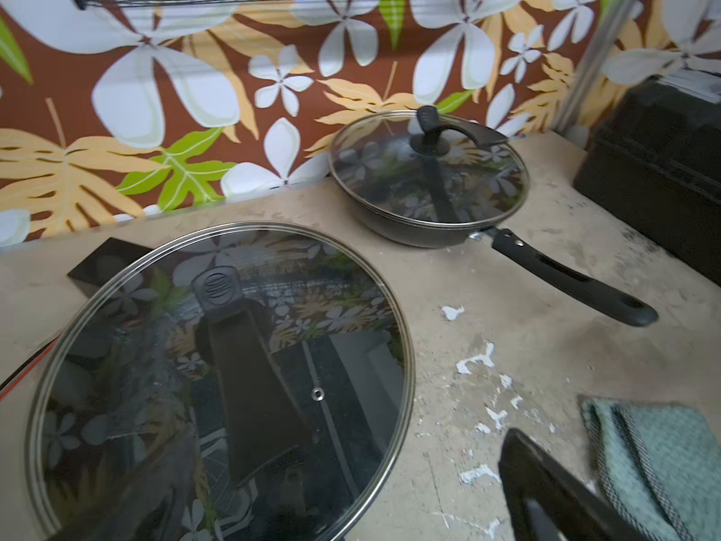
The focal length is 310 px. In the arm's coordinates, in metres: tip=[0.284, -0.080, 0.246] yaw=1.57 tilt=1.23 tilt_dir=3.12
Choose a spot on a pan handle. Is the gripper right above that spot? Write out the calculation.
Pan handle: at (587, 290)
Spot straight below the gripper: (341, 523)
Error right in the image ≈ 0.236 m
Error up in the image ≈ 0.167 m
Image right, in the arm's axes = (cos(yaw), sin(yaw)) = (cos(1.57), sin(1.57)) = (0.001, 1.000)
Image up, in the arm's axes = (-sin(yaw), cos(yaw)) = (-1.000, 0.001)
Move = error right × image right + error up × image up = 0.236 × (0.001, 1.000) + 0.167 × (-1.000, 0.001) = (-0.167, 0.236) m
New position = tip + move = (0.284, -0.080) + (-0.167, 0.236) = (0.117, 0.156) m
Distance to move = √((-0.167)² + 0.236²) = 0.289 m
Lined up (within 0.02 m)? 0.289 ≥ 0.02, so no
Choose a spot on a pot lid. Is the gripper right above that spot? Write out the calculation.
Pot lid: at (457, 181)
Spot straight below the gripper: (341, 523)
Error right in the image ≈ 0.163 m
Error up in the image ≈ 0.375 m
Image right, in the arm's axes = (cos(yaw), sin(yaw)) = (cos(1.57), sin(1.57)) = (0.001, 1.000)
Image up, in the arm's axes = (-sin(yaw), cos(yaw)) = (-1.000, 0.001)
Move = error right × image right + error up × image up = 0.163 × (0.001, 1.000) + 0.375 × (-1.000, 0.001) = (-0.375, 0.163) m
New position = tip + move = (0.284, -0.080) + (-0.375, 0.163) = (-0.091, 0.083) m
Distance to move = √((-0.375)² + 0.163²) = 0.409 m
Lined up (within 0.02 m)? 0.409 ≥ 0.02, so no
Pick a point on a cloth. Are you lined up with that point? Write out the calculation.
Cloth: at (673, 484)
Spot straight below the gripper: (341, 523)
Error right in the image ≈ 0.306 m
Error up in the image ≈ 0.034 m
Image right, in the arm's axes = (cos(yaw), sin(yaw)) = (cos(1.57), sin(1.57)) = (0.001, 1.000)
Image up, in the arm's axes = (-sin(yaw), cos(yaw)) = (-1.000, 0.001)
Move = error right × image right + error up × image up = 0.306 × (0.001, 1.000) + 0.034 × (-1.000, 0.001) = (-0.034, 0.306) m
New position = tip + move = (0.284, -0.080) + (-0.034, 0.306) = (0.250, 0.226) m
Distance to move = √((-0.034)² + 0.306²) = 0.308 m
Lined up (within 0.02 m)? 0.308 ≥ 0.02, so no
